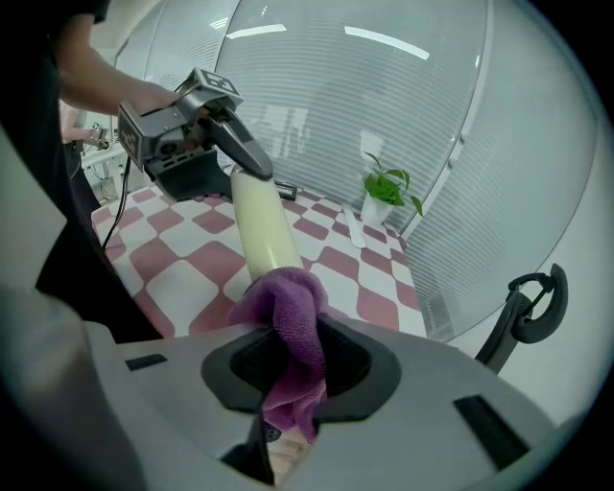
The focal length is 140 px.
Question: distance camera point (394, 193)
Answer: Around 0.402 meters.

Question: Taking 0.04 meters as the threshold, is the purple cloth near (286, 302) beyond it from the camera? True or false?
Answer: True.

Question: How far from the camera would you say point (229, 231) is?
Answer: Around 0.264 meters.

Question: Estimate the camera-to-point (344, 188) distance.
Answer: Around 0.568 meters.

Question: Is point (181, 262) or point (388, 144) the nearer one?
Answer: Point (181, 262).

